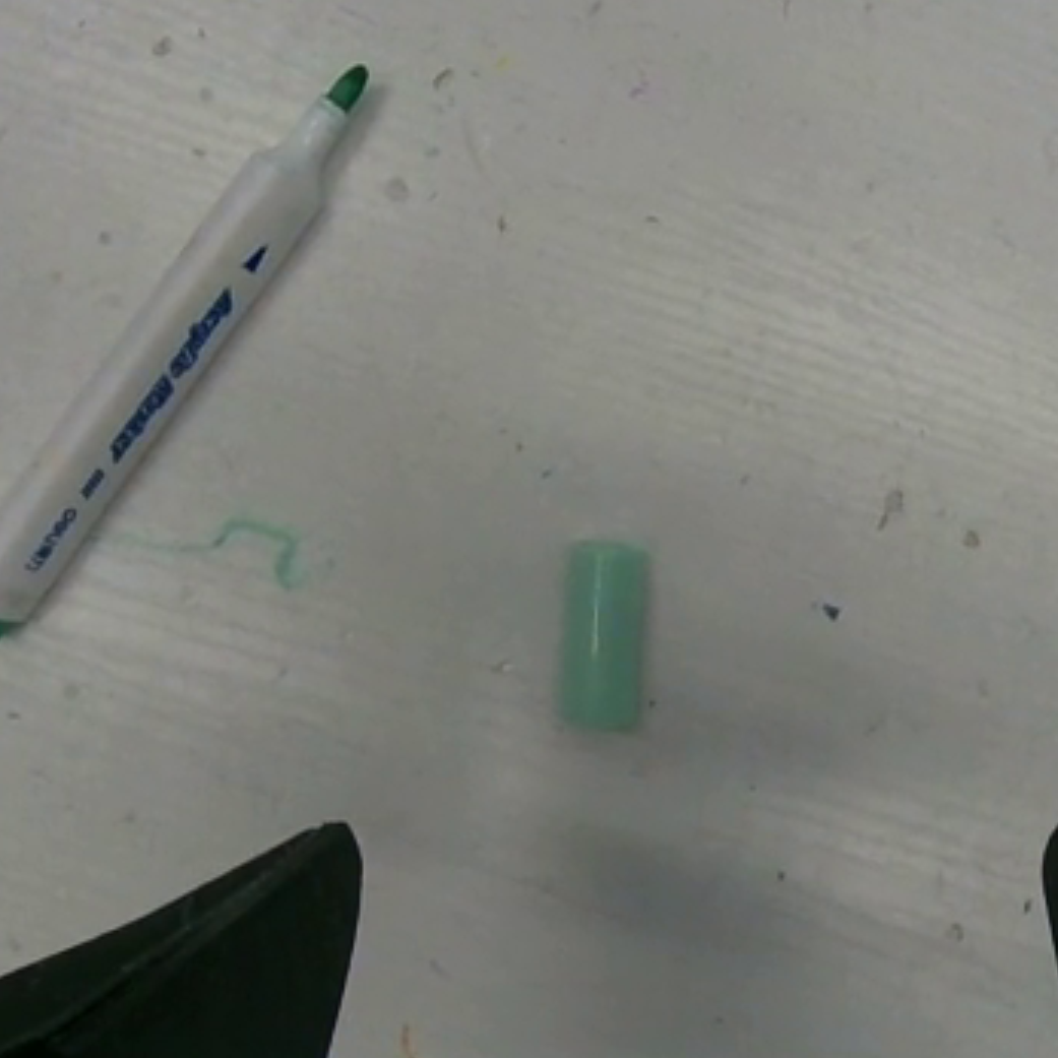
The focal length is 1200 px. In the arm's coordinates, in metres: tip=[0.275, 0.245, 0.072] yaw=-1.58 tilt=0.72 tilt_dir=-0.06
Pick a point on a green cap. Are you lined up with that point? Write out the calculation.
Green cap: at (608, 574)
Where the gripper would land if lowered straight down: (688, 704)
Gap right in the image: about -0.014 m
Gap up in the image: about 0.023 m
Image right, in the arm's axes = (cos(yaw), sin(yaw)) = (cos(-1.58), sin(-1.58)) = (-0.009, -1.000)
Image up, in the arm's axes = (-sin(yaw), cos(yaw)) = (1.000, -0.009)
Move = gap right * image right + gap up * image up = -0.014 * (-0.009, -1.000) + 0.023 * (1.000, -0.009) = (0.023, 0.014) m
New position = tip + move = (0.275, 0.245) + (0.023, 0.014) = (0.298, 0.259) m
Length of the move = sqrt(0.023^2 + 0.014^2) = 0.027 m
Lined up (within 0.02 m)? 0.027 >= 0.02, so no
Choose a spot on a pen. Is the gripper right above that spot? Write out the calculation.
Pen: at (242, 242)
Where the gripper would land if lowered straight down: (688, 704)
Gap right in the image: about -0.070 m
Gap up in the image: about 0.076 m
Image right, in the arm's axes = (cos(yaw), sin(yaw)) = (cos(-1.58), sin(-1.58)) = (-0.009, -1.000)
Image up, in the arm's axes = (-sin(yaw), cos(yaw)) = (1.000, -0.009)
Move = gap right * image right + gap up * image up = -0.070 * (-0.009, -1.000) + 0.076 * (1.000, -0.009) = (0.077, 0.069) m
New position = tip + move = (0.275, 0.245) + (0.077, 0.069) = (0.352, 0.314) m
Length of the move = sqrt(0.077^2 + 0.069^2) = 0.103 m
Lined up (within 0.02 m)? 0.103 >= 0.02, so no
